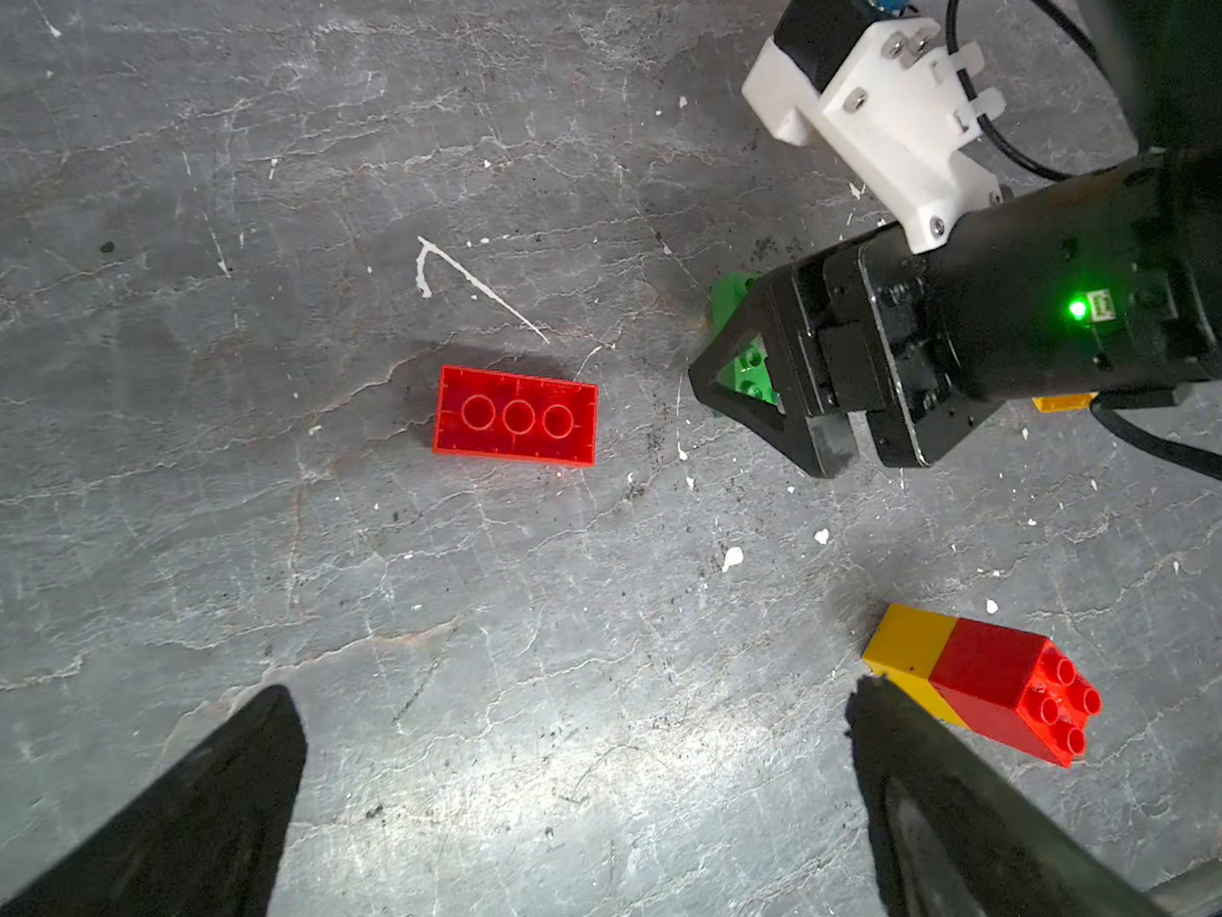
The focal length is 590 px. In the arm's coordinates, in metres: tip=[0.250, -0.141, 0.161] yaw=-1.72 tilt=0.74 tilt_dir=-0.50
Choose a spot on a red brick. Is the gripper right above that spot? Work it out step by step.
Red brick: at (513, 418)
Spot straight below the gripper: (468, 610)
Gap right in the image ≈ 0.014 m
Gap up in the image ≈ 0.071 m
Image right, in the arm's axes = (cos(yaw), sin(yaw)) = (cos(-1.72), sin(-1.72)) = (-0.149, -0.989)
Image up, in the arm's axes = (-sin(yaw), cos(yaw)) = (0.989, -0.149)
Move = gap right × image right + gap up × image up = 0.014 × (-0.149, -0.989) + 0.071 × (0.989, -0.149) = (0.068, -0.024) m
Target = tip + move = (0.250, -0.141) + (0.068, -0.024) = (0.318, -0.165) m
Length of the move = √(0.068² + (-0.024)²) = 0.072 m
Lined up (within 0.02 m)? 0.072 ≥ 0.02, so no
